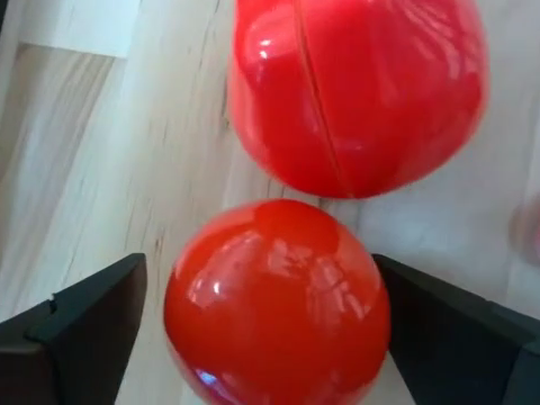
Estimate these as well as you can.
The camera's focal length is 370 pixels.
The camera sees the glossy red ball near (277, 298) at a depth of 7.7 centimeters.
